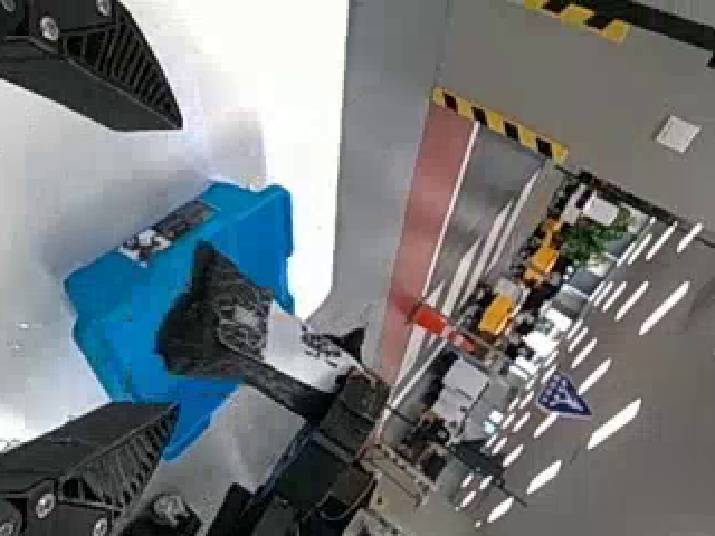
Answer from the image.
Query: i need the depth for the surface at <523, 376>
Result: around 941.0 cm
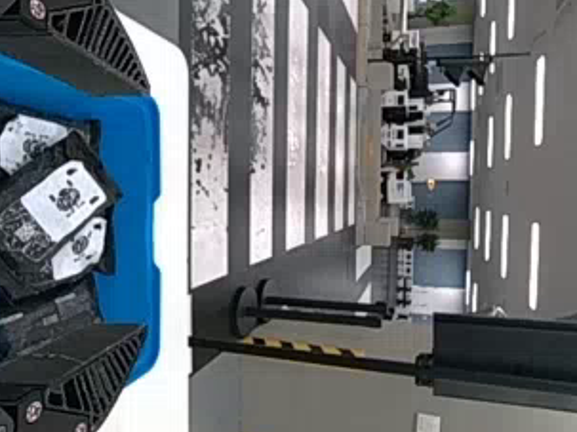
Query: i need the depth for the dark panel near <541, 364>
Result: around 149.8 cm
